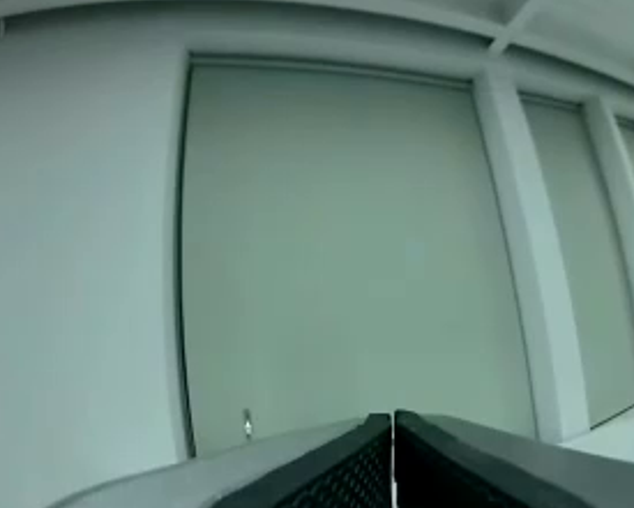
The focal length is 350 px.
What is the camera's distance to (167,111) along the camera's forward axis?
1.316 metres

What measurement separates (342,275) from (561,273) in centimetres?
111.0

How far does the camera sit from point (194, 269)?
1.379m

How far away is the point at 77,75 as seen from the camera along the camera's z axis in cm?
129.0

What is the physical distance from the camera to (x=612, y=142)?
1809mm

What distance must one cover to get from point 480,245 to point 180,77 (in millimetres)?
1615

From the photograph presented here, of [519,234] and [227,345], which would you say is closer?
[227,345]

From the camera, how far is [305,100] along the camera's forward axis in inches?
63.91

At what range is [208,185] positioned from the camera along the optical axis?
1459 mm

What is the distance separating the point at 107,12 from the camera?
53.88 inches

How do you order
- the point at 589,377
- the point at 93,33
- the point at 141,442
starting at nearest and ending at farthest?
the point at 141,442, the point at 93,33, the point at 589,377

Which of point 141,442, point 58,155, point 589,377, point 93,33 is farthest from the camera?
point 589,377

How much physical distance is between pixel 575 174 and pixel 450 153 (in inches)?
38.29

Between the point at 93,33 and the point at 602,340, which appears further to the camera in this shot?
the point at 602,340

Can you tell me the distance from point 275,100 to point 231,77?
0.821 feet

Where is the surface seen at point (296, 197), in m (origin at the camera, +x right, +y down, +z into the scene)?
(-0.093, -0.245, 1.510)

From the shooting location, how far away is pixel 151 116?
51.32 inches

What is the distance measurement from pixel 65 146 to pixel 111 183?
10.85 inches

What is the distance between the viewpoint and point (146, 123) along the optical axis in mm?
1295

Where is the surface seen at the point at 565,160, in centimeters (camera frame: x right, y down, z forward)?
(159.6, -60.8, 185.8)

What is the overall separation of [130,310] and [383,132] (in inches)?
53.32

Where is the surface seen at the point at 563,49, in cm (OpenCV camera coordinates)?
(149.9, -128.9, 163.7)

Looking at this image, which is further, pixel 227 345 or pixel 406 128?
pixel 406 128
